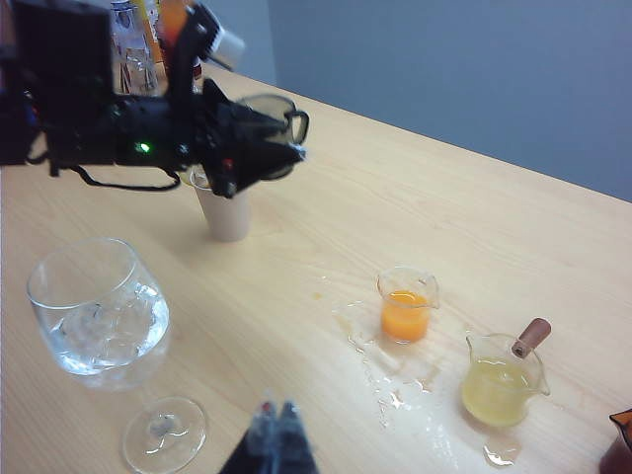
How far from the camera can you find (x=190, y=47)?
319 mm

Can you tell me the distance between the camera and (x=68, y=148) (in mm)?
324

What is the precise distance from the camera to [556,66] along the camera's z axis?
117.2cm

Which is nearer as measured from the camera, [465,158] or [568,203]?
[568,203]

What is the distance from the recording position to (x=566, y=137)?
1245 mm

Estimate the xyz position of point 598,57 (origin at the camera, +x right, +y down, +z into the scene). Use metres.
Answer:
(0.680, -0.436, 1.103)

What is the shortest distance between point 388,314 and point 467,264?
0.516ft

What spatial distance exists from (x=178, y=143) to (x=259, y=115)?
0.089 meters

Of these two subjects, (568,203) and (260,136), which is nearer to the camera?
(260,136)

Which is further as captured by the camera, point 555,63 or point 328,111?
point 555,63

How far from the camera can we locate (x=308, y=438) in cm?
39.6

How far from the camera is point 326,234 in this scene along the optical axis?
62.2 cm

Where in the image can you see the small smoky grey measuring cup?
(279, 108)

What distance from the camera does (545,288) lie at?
1.729ft

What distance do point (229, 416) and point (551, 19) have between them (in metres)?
1.197

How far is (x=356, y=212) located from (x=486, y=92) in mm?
878

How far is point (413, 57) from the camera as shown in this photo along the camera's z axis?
4.645 ft

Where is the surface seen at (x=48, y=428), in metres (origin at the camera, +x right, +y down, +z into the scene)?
(-0.250, 0.176, 0.412)
